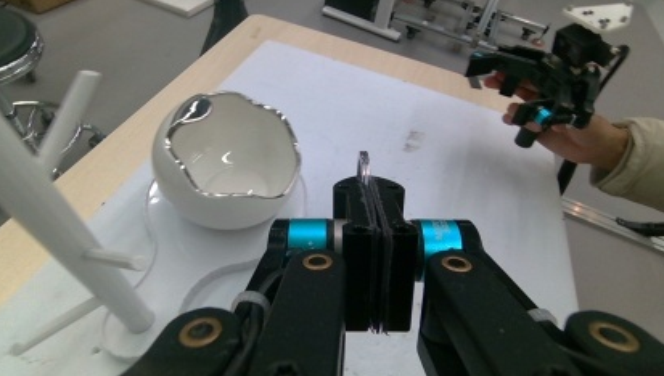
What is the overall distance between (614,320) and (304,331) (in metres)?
0.050

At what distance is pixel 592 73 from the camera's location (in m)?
0.363

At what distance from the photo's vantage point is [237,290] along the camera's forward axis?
0.326m

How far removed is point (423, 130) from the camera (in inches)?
20.24

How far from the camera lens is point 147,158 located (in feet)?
1.407

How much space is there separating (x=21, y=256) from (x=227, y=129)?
0.231m

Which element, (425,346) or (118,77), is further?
(118,77)

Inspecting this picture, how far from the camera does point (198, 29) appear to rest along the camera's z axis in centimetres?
180.0

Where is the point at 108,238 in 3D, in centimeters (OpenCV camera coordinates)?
(-21.9, 5.0, 33.9)

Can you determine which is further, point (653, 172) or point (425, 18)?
point (425, 18)

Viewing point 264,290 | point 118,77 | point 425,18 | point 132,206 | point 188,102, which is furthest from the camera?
point 425,18

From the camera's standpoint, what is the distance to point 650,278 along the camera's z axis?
1256 mm

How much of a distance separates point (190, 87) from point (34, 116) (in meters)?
0.997

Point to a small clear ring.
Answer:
[362,166]

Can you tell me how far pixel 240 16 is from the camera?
1264 mm

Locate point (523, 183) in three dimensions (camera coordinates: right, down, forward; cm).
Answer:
(26.2, -0.5, 47.6)

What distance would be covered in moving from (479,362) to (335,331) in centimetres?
2.2

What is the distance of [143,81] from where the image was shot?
1489 mm
